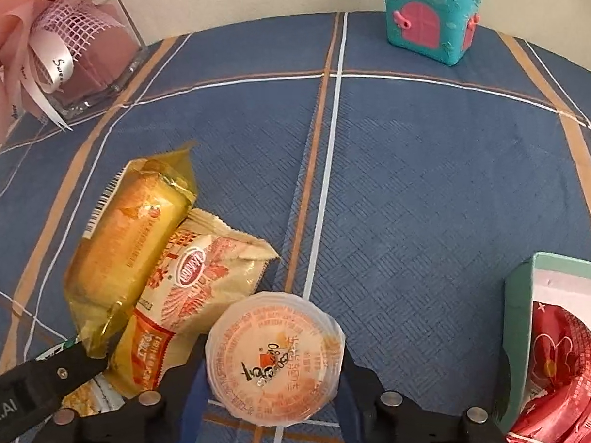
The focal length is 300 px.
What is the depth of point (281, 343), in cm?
9.8
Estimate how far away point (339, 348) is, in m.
0.096
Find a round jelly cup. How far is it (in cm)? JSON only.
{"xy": [273, 351], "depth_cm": 9.8}
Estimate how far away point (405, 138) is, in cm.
15.4
